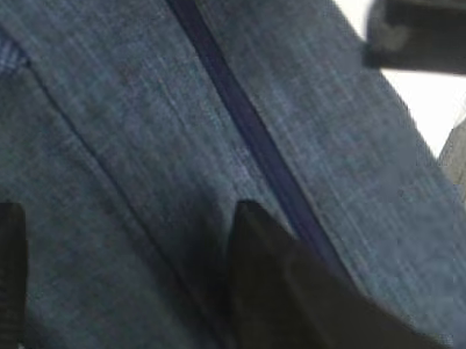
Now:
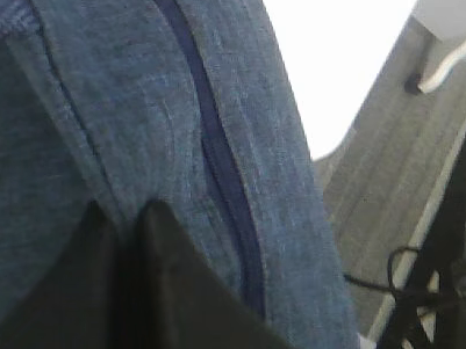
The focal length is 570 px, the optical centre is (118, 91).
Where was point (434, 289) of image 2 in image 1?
out of view
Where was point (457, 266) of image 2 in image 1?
out of view
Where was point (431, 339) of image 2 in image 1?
out of view
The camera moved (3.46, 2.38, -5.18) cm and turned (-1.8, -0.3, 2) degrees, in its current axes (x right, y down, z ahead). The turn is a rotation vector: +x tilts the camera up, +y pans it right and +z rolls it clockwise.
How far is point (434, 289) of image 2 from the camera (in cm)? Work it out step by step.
In image 1: out of view, so can't triangulate
Depth ≈ 48.8 cm
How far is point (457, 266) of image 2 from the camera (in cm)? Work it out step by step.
In image 1: out of view, so can't triangulate
Depth ≈ 46.7 cm
